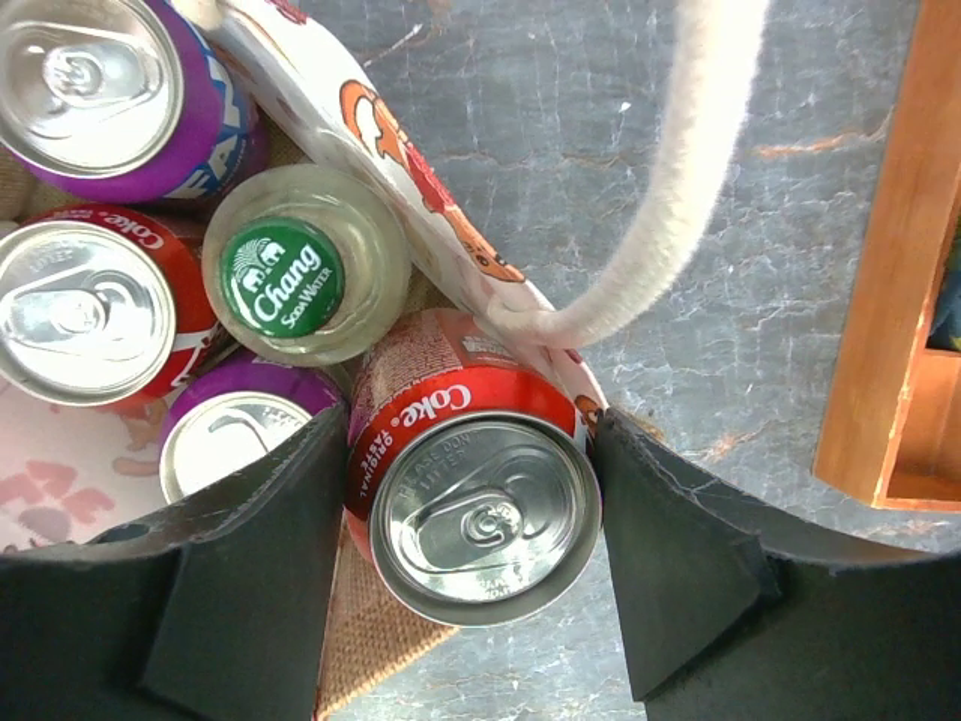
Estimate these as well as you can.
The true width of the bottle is 6.0 cm.
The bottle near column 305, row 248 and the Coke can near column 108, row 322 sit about 8.5 cm from each other.
